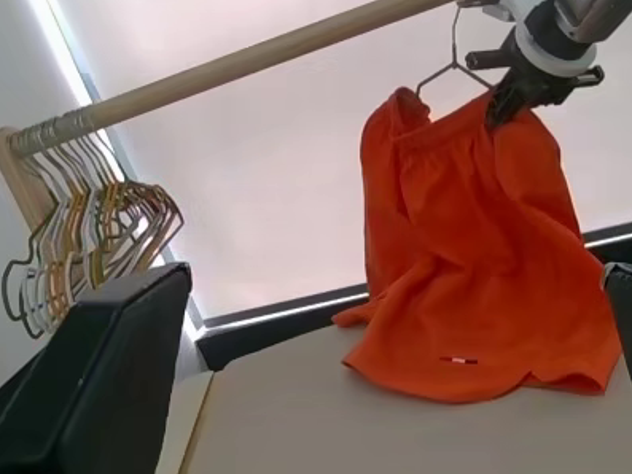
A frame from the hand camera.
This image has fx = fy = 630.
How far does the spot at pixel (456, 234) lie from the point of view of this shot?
The spot at pixel (456, 234) sits about 68.4 cm away.
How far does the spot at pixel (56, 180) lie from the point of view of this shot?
The spot at pixel (56, 180) sits about 72.7 cm away.
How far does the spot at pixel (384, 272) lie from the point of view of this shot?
The spot at pixel (384, 272) sits about 78.0 cm away.
